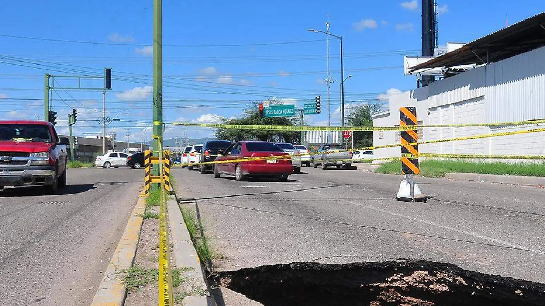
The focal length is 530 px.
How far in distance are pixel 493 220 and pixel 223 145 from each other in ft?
63.6

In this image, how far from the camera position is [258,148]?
18.0m

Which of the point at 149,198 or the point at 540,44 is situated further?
the point at 540,44

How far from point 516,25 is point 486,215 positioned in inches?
608

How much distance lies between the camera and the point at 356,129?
12.4 meters

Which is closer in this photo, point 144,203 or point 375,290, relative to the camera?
point 375,290

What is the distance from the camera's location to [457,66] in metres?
32.1

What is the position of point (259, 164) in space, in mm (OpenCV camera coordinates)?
(-425, 382, 17500)

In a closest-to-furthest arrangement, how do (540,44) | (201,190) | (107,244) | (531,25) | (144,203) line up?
(107,244)
(144,203)
(201,190)
(531,25)
(540,44)

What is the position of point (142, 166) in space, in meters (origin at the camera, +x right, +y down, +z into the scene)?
(-11.67, 1.18, 47.79)

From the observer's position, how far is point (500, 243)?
633cm

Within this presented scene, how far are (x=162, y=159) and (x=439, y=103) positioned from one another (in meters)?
22.3

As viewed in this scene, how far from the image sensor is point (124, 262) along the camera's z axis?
16.8 ft

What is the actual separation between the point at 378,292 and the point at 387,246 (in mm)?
976

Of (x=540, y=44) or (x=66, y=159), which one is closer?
(x=66, y=159)

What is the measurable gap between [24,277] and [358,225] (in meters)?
4.52

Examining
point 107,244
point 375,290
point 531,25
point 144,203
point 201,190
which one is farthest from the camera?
point 531,25

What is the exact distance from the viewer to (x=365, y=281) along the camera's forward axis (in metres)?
5.34

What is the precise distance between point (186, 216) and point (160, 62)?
5712 millimetres

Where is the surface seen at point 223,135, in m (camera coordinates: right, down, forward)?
(-6.55, -2.31, 70.60)

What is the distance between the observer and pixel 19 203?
468 inches

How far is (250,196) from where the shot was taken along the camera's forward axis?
1231 cm

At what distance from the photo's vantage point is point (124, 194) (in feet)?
47.8
